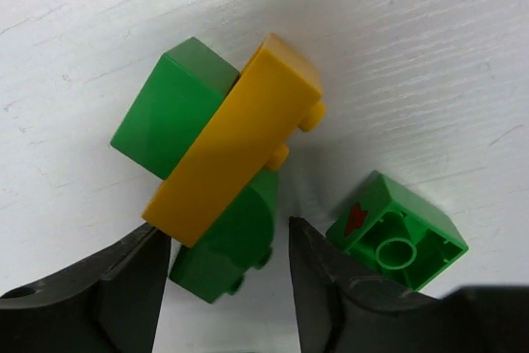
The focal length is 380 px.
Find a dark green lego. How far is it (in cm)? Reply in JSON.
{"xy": [391, 230], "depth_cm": 12.5}
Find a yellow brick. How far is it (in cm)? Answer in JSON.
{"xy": [275, 96], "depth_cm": 10.0}
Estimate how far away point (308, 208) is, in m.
0.146
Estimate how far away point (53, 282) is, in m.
0.082
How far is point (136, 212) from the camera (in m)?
0.157
